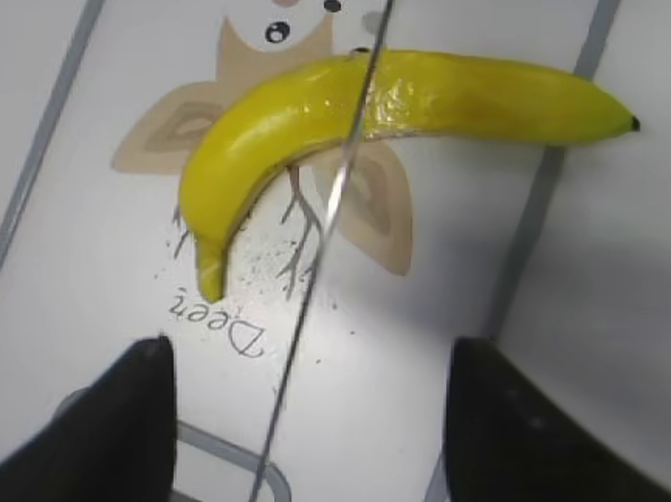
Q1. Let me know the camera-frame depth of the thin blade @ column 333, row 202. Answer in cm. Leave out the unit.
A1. 32.6

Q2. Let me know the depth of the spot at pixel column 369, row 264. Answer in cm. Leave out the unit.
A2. 32.5

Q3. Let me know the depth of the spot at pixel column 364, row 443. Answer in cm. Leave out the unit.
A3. 32.8

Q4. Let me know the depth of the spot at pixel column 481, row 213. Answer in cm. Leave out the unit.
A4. 31.9

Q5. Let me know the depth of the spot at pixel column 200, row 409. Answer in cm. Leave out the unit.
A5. 33.6

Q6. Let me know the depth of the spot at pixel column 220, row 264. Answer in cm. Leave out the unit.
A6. 32.5

